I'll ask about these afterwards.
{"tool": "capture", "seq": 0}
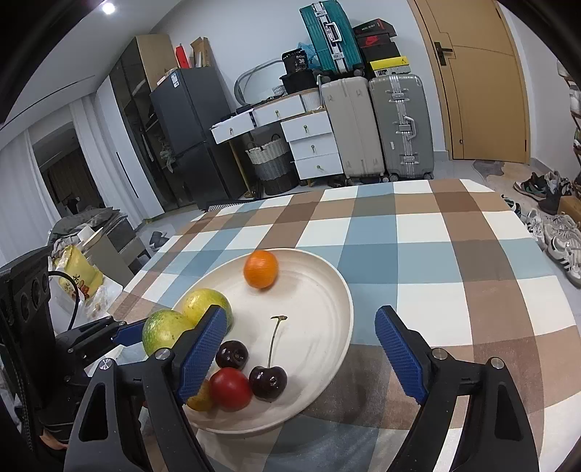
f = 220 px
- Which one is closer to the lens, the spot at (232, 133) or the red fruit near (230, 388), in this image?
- the red fruit near (230, 388)
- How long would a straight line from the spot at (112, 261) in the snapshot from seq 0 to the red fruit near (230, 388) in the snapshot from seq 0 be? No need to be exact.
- 1.3 meters
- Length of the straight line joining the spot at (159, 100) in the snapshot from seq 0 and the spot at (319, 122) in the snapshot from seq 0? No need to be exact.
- 1.6 meters
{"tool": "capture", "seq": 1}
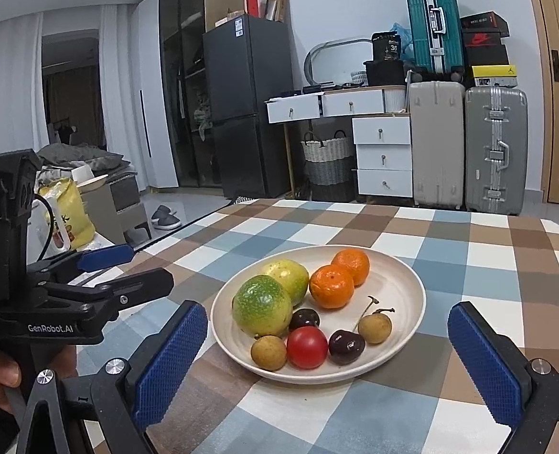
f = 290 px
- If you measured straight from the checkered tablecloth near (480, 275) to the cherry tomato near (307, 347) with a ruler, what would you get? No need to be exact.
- 0.2 meters
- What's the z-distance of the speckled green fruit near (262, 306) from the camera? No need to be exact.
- 0.2 meters
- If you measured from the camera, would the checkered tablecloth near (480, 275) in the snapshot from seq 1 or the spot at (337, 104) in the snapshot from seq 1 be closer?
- the checkered tablecloth near (480, 275) in the snapshot from seq 1
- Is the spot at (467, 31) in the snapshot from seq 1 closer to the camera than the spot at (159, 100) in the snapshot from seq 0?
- yes
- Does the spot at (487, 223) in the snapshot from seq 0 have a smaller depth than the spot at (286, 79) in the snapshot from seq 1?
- yes
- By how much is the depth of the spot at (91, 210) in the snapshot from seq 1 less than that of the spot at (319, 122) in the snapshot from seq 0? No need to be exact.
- 0.2 meters
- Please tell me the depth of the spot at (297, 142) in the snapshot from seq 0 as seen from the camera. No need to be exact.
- 1.5 meters
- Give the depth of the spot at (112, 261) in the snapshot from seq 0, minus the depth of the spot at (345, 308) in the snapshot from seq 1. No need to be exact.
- 0.7 meters
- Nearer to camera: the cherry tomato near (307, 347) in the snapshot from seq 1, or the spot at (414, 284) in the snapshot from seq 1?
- the cherry tomato near (307, 347) in the snapshot from seq 1
